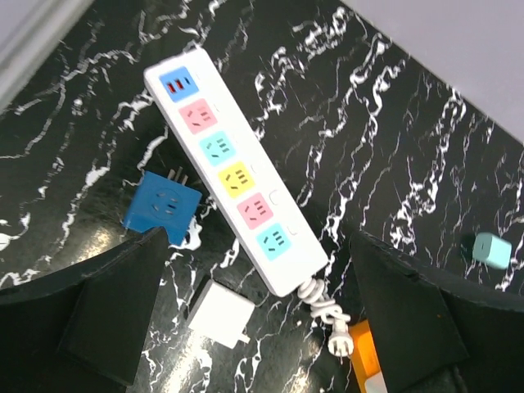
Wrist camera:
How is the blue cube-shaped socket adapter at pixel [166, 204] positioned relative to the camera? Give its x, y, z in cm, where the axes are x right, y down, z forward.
-9.4, 0.5, 31.2
